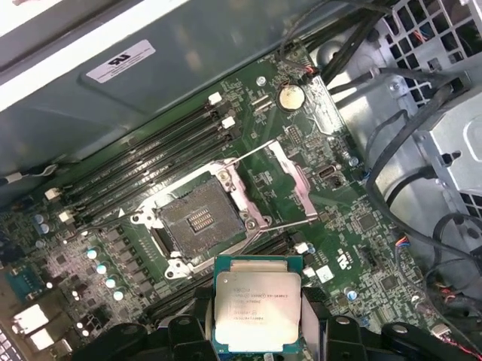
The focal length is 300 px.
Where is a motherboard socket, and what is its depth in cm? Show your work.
Location: (196, 219)
Endpoints: (172, 237), (230, 203)
Span in pixels = sqrt((230 - 172)**2 + (237 - 203)**2) = 67 px
True span ~ 5.8 cm
Depth = focal length * true span / span in pixels = 300 * 5.8 / 67 = 26.0 cm
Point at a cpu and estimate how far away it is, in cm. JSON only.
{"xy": [258, 301], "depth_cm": 14.4}
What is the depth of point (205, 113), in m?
0.242
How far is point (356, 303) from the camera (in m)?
0.263
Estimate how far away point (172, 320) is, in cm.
10.8
